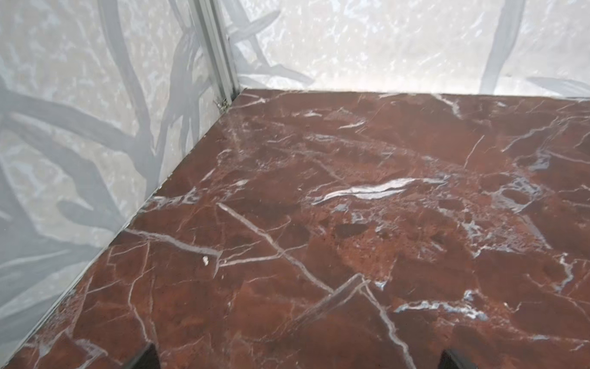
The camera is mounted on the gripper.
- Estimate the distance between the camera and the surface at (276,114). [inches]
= 15.6
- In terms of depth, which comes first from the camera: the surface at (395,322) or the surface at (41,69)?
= surface at (395,322)
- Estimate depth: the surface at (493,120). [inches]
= 12.8
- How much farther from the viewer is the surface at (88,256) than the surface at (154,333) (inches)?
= 4.5
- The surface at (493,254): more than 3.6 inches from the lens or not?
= yes
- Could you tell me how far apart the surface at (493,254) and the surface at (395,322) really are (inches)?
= 3.6
